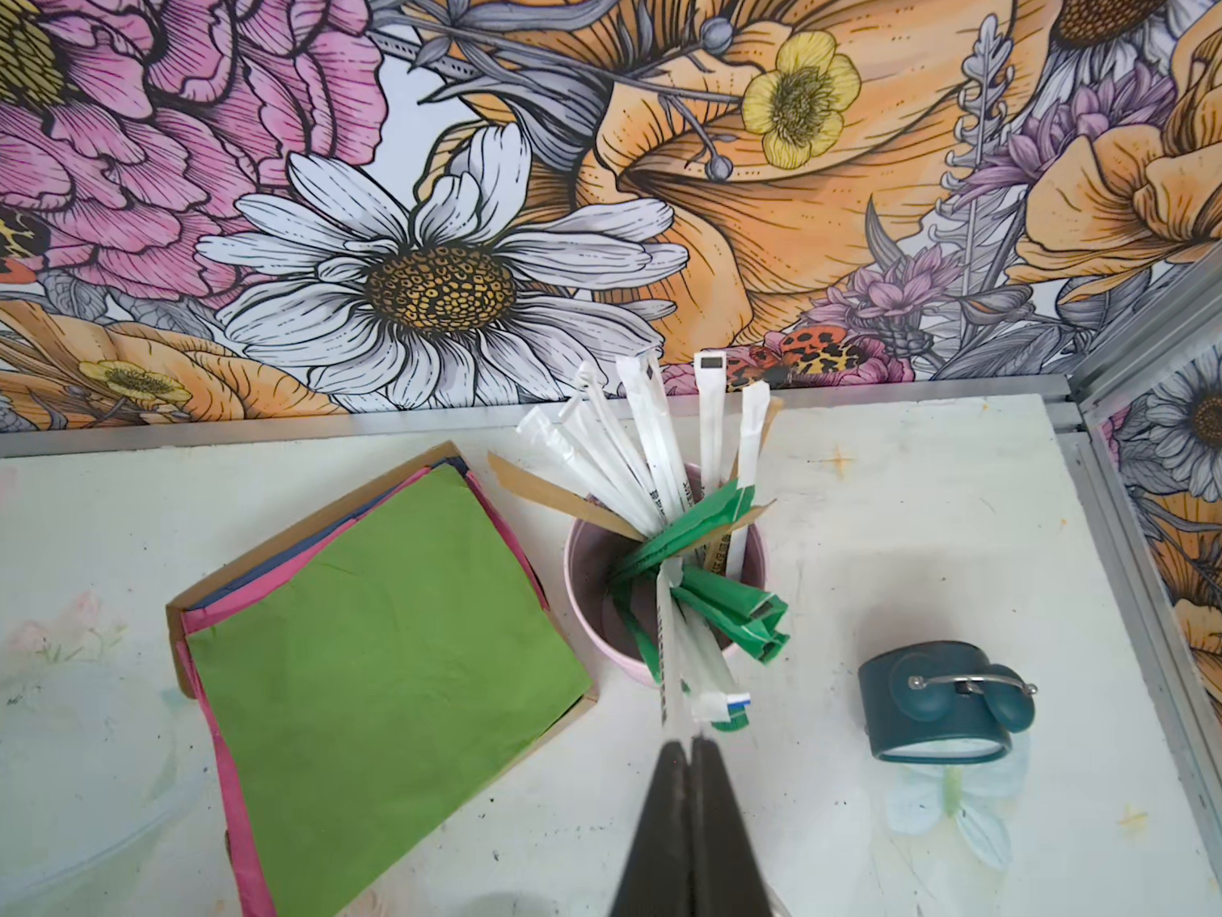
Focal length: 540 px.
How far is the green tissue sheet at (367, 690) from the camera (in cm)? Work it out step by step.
Physical span: about 19.1 cm
Endpoints: (291, 580), (451, 813)
Apparent span = sqrt((451 - 291)^2 + (813 - 580)^2) = 283 px
Distance = focal length * physical span / apparent span = 540 * 19.1 / 283 = 36.4 cm
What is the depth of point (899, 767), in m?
0.384
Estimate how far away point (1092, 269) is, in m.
0.407
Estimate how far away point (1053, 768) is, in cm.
38.6
